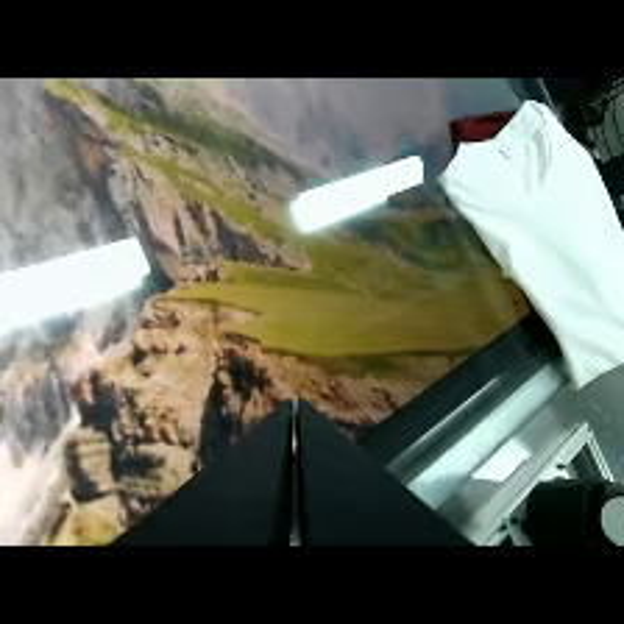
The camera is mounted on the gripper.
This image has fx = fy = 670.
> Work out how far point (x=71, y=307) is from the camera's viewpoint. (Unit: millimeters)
547 mm
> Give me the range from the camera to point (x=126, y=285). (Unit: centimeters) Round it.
58 cm
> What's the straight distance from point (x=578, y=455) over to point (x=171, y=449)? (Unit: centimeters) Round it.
61 cm
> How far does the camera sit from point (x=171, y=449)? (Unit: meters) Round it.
0.57 m
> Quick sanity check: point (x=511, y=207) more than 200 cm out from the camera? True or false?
False
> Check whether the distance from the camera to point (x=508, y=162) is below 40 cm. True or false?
False
